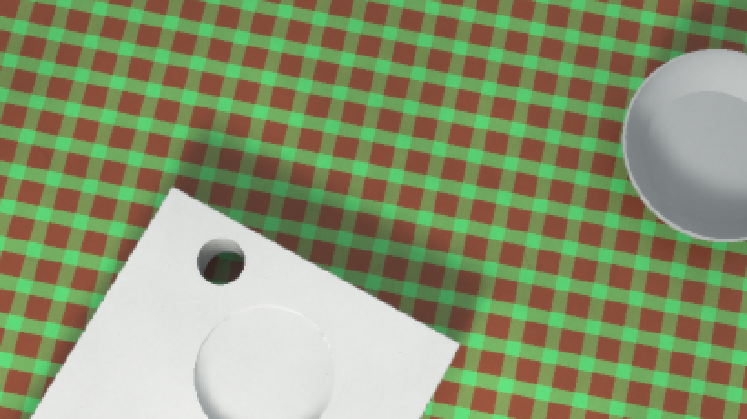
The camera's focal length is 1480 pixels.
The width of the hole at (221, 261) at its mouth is 1.9 cm.
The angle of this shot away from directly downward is 14 degrees.
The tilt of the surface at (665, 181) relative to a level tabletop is 0 degrees.
